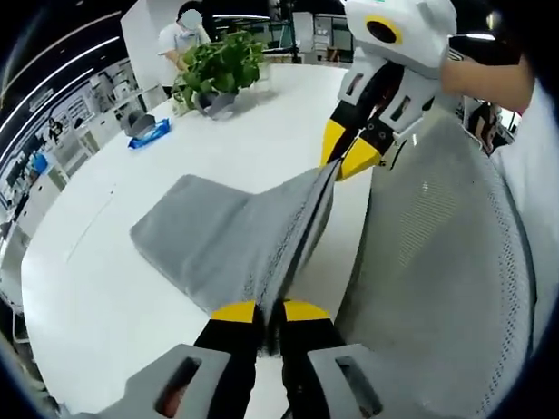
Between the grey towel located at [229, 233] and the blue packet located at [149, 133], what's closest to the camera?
In the comparison between the grey towel located at [229, 233] and the blue packet located at [149, 133], the closer to the camera is the grey towel.
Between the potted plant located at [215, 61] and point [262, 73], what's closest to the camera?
In the comparison between the potted plant located at [215, 61] and point [262, 73], the closer to the camera is the potted plant located at [215, 61].
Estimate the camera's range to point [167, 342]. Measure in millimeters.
From the lens, point [167, 342] is about 177 millimeters away.
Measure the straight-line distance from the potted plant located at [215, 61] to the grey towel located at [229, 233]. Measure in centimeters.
The distance from the potted plant located at [215, 61] to the grey towel located at [229, 233] is 58.3 centimeters.
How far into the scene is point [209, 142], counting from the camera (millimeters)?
The estimated depth of point [209, 142] from the camera is 468 millimeters.
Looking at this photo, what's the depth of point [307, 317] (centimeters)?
Point [307, 317] is at a depth of 8.1 centimeters.
